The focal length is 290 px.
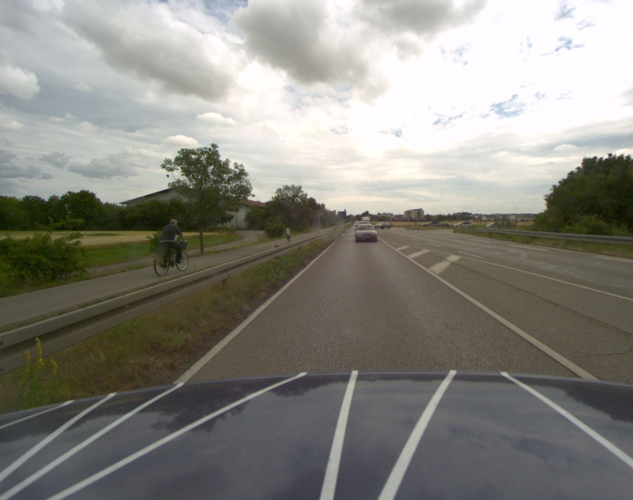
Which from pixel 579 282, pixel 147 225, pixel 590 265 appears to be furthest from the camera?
pixel 147 225

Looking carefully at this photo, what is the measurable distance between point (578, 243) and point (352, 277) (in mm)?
12012

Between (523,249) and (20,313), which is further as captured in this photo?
(523,249)

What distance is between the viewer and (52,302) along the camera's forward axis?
25.9ft

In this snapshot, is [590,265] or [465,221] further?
[465,221]

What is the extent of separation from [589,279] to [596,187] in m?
20.3

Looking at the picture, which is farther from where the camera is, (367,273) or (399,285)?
(367,273)

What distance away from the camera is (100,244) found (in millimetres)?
27330

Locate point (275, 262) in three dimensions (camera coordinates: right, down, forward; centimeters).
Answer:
(-127, 40, 1012)

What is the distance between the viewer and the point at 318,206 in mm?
75756

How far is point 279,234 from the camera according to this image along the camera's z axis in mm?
35610

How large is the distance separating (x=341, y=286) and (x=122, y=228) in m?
61.0

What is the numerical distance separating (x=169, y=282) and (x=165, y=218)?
51.7 meters

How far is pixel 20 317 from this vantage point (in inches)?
266

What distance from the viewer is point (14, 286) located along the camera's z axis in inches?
396

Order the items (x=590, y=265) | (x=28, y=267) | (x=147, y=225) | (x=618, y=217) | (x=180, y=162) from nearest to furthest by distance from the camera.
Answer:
(x=590, y=265) → (x=28, y=267) → (x=180, y=162) → (x=618, y=217) → (x=147, y=225)

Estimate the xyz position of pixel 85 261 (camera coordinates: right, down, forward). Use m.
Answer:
(-8.04, 0.33, 11.63)

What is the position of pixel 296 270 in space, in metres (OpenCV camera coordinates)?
(-0.58, 0.65, 10.15)

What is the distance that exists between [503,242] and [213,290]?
2013 cm

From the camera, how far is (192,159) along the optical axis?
60.8ft

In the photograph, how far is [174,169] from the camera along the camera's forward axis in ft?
57.1

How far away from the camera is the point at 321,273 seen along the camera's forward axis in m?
9.66

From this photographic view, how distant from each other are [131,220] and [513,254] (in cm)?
6287
